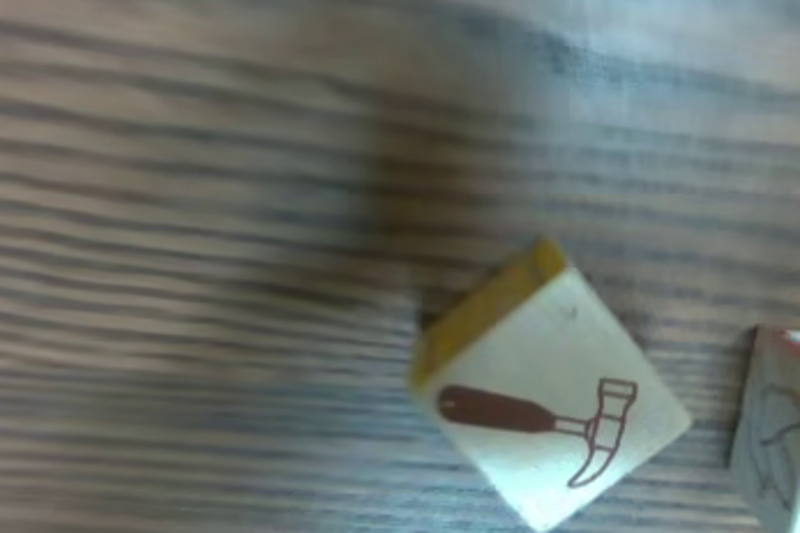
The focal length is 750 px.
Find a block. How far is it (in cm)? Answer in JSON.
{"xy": [545, 395], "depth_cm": 10.7}
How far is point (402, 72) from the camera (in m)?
0.122
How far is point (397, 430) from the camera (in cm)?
13.8
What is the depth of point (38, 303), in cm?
12.9
